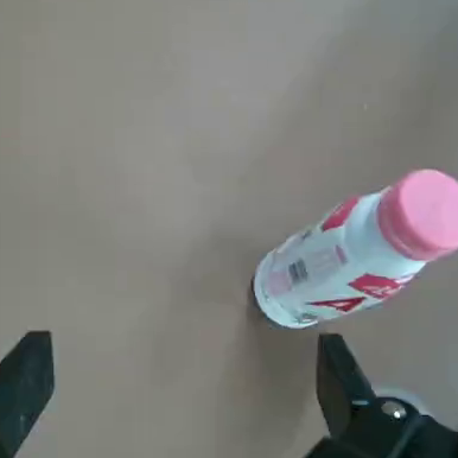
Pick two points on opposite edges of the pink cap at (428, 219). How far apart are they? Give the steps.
Real size ~ 3.9 cm
Edge pixels: (402, 179), (450, 251)
Size in the image = sqrt((450 - 402)**2 + (251 - 179)**2) = 87 px
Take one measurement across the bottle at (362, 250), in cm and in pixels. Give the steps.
Real size ~ 5.7 cm
Edge pixels: (335, 207), (392, 295)
Size in the image = sqrt((392 - 335)**2 + (295 - 207)**2) = 105 px
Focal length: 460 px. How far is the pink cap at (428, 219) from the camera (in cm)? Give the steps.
Depth = focal length * real size / size in the image = 460 * 3.9 / 87 = 20.6 cm
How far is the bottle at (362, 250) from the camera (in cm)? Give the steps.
Depth = focal length * real size / size in the image = 460 * 5.7 / 105 = 25.0 cm
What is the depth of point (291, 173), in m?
0.434
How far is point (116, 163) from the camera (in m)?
0.405
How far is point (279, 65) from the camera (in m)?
0.479
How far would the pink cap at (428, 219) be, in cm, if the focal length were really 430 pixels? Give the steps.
Depth = focal length * real size / size in the image = 430 * 3.9 / 87 = 19.3 cm
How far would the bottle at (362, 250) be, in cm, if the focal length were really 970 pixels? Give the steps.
Depth = focal length * real size / size in the image = 970 * 5.7 / 105 = 52.7 cm
